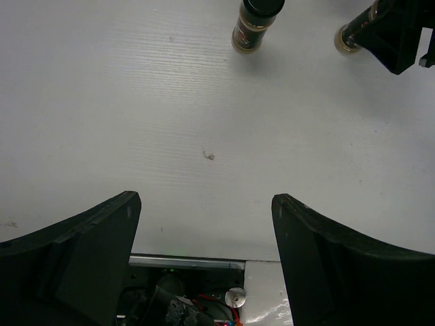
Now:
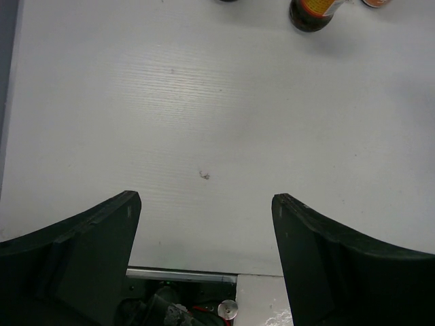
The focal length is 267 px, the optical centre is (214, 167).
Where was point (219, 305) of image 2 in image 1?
[227, 292]
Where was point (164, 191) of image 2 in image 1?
[165, 174]
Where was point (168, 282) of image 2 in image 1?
[171, 270]
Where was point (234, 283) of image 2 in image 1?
[242, 270]
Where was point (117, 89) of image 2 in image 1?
[110, 62]
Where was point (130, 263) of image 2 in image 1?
[131, 253]
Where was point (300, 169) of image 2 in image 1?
[314, 147]
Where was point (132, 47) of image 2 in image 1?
[125, 13]
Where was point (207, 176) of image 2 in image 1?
[212, 157]
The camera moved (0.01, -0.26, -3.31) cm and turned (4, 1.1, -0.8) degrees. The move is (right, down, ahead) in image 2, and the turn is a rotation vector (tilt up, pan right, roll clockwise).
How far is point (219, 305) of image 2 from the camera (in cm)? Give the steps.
Match in image 1: (227, 292)
Lens distortion: small
Without the rotation = (227, 292) rotated by (-4, -1.1, 0.8) degrees = (220, 316)
Shift in y = 316 − 305 = 11 px
Pixels from centre = 316 − 167 = 149 px
Depth = (focal length × move down − pixels from centre × move ahead) ÷ shift = (267 × (-0.26) − 149 × (-3.31)) ÷ 11 = (-69.42 − (-493.19)) ÷ 11 = 423.77 ÷ 11 = 38.5 cm
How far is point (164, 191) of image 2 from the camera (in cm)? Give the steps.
Match in image 1: (165, 174)
Lens distortion: small
Without the rotation = (165, 174) rotated by (-4, -1.1, 0.8) degrees = (159, 192)
Shift in x = 159 − 164 = -5 px, too small to triangulate
Depth ≈ 38.2 cm
